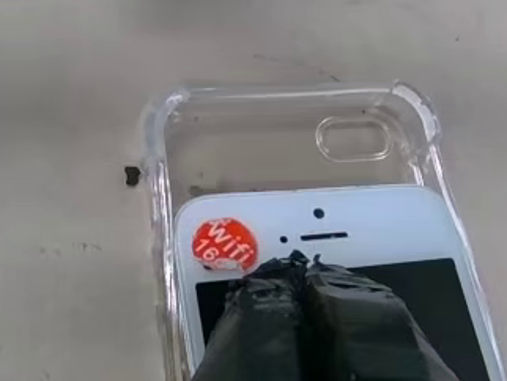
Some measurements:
1. the round red-orange sticker how wide
(in centimeters) Digits only.
1.2
